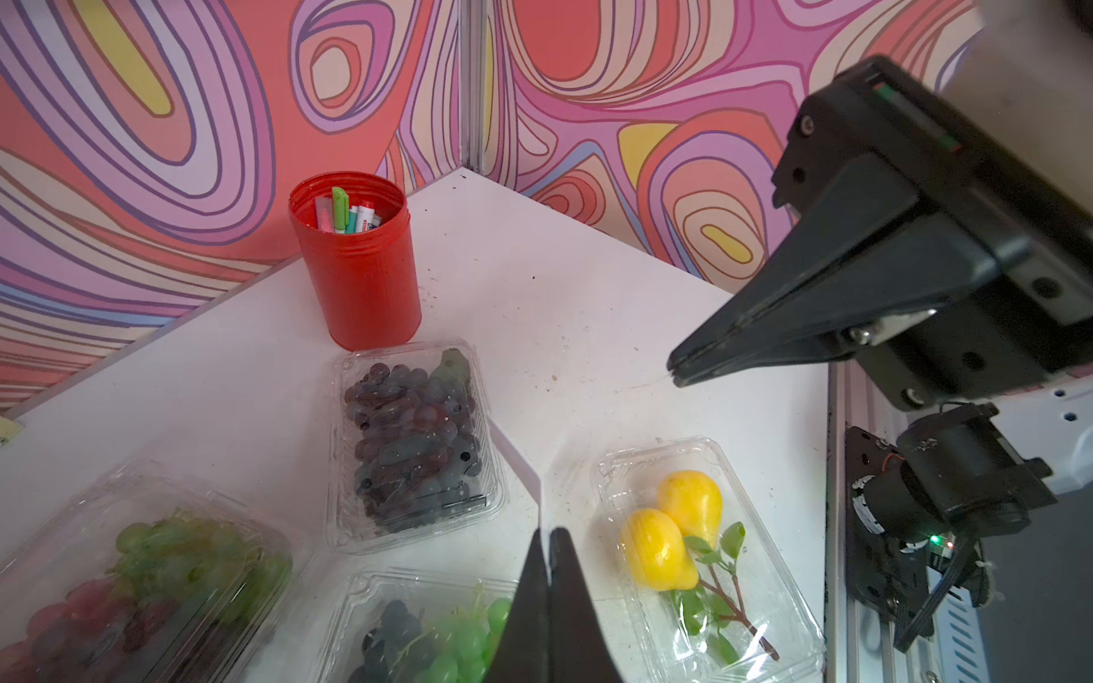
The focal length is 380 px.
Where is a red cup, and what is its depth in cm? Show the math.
Location: (362, 271)
Opposite edges: (308, 270), (412, 247)
Span in the image = √((412 − 308)² + (270 − 247)²) = 107 px
Physical span ≈ 10.1 cm
Distance from the camera = focal length × physical span / span in the image = 380 × 10.1 / 107 = 35.9 cm
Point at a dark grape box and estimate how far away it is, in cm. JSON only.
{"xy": [415, 465], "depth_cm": 30.2}
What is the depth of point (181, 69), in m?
0.376
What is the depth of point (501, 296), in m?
0.543
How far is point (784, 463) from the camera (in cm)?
44.1
